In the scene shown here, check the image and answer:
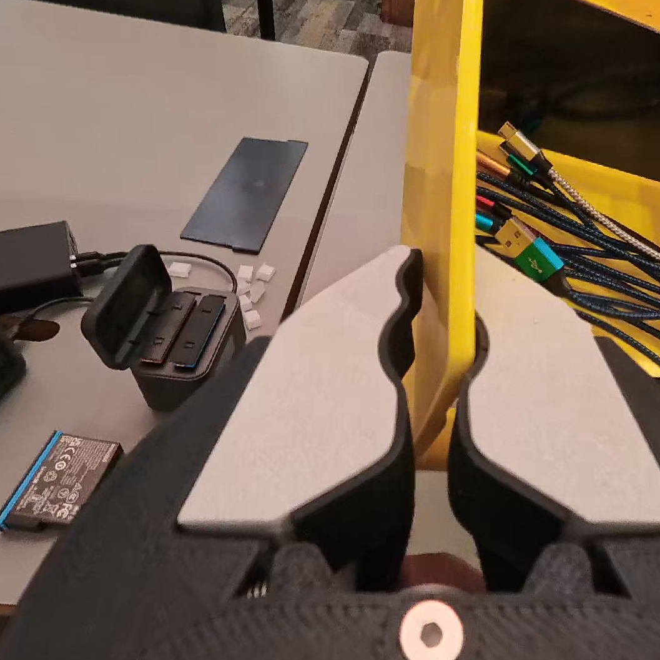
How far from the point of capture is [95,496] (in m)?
0.077

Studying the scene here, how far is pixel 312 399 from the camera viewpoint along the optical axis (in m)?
0.084

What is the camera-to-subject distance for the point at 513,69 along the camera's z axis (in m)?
0.178

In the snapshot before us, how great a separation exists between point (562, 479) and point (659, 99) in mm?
194

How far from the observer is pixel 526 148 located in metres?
0.184

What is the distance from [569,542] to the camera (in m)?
0.059

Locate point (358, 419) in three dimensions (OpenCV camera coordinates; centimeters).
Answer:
(0.6, 1.3, 7.9)

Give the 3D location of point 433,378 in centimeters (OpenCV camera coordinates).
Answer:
(2.4, 1.0, 10.9)

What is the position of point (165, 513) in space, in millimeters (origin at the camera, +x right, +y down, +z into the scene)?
(-19, 23, 72)

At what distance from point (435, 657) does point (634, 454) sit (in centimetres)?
3.8

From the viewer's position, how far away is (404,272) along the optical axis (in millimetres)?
110

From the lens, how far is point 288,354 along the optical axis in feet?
0.306

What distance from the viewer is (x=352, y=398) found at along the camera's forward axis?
83 millimetres

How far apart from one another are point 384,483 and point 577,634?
0.098 feet

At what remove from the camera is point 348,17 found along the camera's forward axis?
8.751 ft
